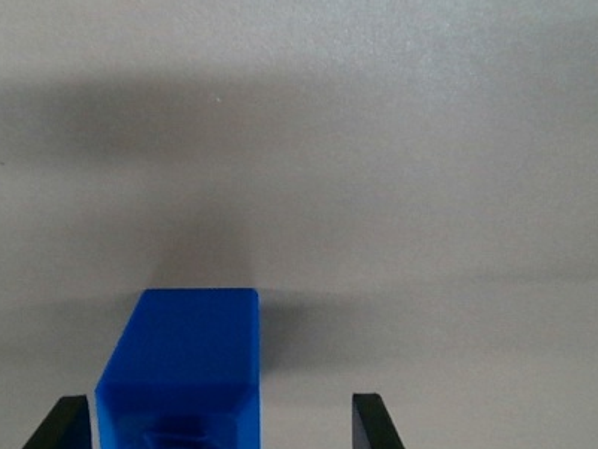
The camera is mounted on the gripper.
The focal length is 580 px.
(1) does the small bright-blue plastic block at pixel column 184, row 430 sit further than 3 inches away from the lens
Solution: Yes.
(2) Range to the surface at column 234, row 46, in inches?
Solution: The surface at column 234, row 46 sits about 7.7 inches away.
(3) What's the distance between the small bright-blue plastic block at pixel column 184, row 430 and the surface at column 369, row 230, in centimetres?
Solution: Straight line: 10.0 centimetres.
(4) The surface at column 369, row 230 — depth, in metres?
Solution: Around 0.218 metres.
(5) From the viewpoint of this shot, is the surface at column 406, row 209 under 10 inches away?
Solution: Yes.
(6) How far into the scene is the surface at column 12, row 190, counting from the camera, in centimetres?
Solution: Around 20.4 centimetres.
